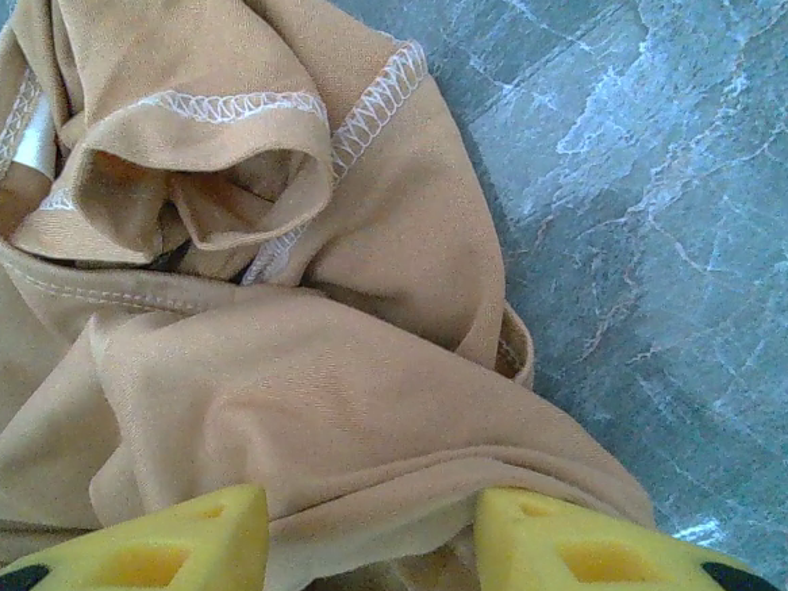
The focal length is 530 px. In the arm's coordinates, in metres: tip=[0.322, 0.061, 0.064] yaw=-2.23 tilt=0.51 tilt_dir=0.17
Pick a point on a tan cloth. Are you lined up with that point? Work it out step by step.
Tan cloth: at (307, 353)
Where the gripper would land: (371, 508)
Gap right in the image ≈ -0.016 m
Gap up in the image ≈ 0.026 m
Image right, in the arm's axes = (cos(yaw), sin(yaw)) = (cos(-2.23), sin(-2.23)) = (-0.612, -0.790)
Image up, in the arm's axes = (-sin(yaw), cos(yaw)) = (0.790, -0.612)
Move = gap right × image right + gap up × image up = -0.016 × (-0.612, -0.790) + 0.026 × (0.790, -0.612) = (0.030, -0.003) m
Target = tip + move = (0.322, 0.061) + (0.030, -0.003) = (0.352, 0.058) m
Distance to move = √(0.030² + (-0.003)²) = 0.030 m
Lined up (within 0.02 m)? 0.030 ≥ 0.02, so no
